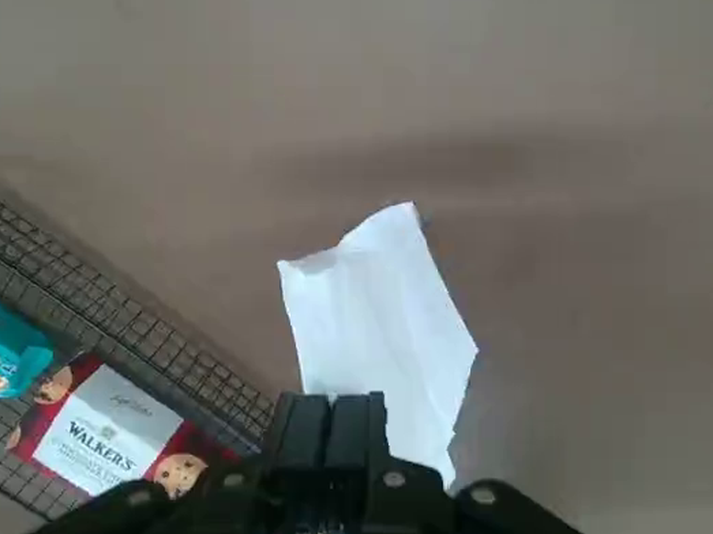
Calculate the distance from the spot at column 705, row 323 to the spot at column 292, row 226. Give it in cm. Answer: 27.8 centimeters
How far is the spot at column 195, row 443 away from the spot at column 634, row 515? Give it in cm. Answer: 34.1 centimeters
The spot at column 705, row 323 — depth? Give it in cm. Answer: 33.9 centimeters
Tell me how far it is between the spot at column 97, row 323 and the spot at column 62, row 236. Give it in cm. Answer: 7.1 centimeters
